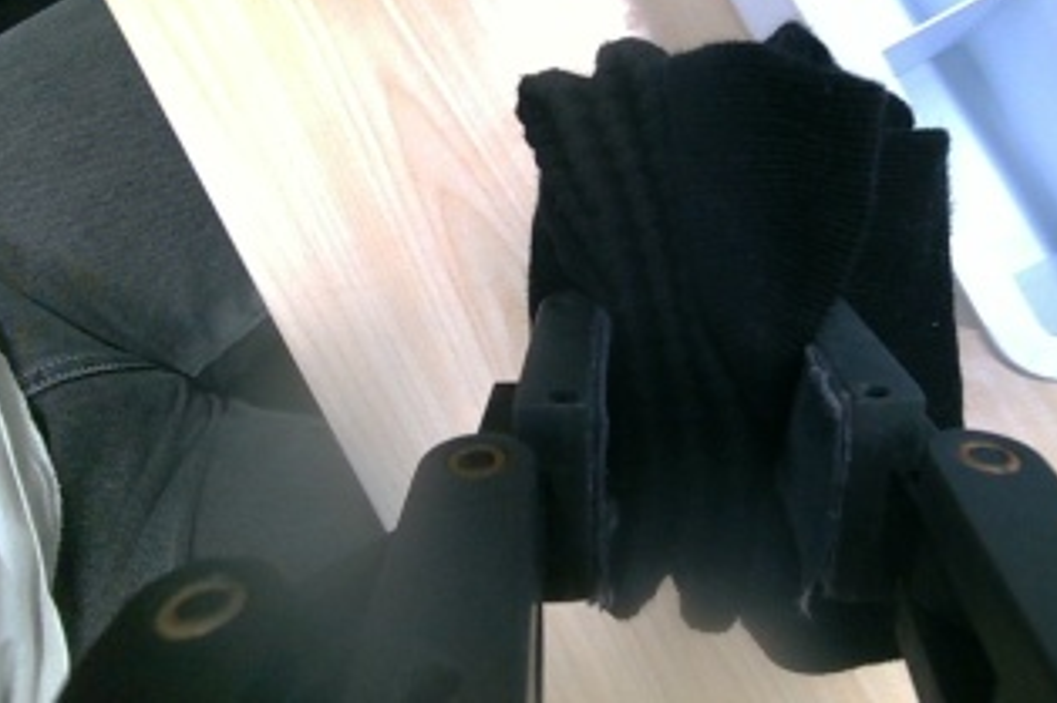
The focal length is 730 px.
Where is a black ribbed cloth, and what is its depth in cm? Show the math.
Pixel: (745, 193)
Edge pixels: (729, 45), (757, 555)
Size in pixels = sqrt((757 - 729)^2 + (555 - 45)^2) = 511 px
Physical size ≈ 6.7 cm
Distance = focal length * physical size / size in pixels = 730 * 6.7 / 511 = 9.6 cm
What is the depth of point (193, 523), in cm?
33.0
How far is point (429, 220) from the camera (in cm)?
23.8
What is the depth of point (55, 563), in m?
0.297
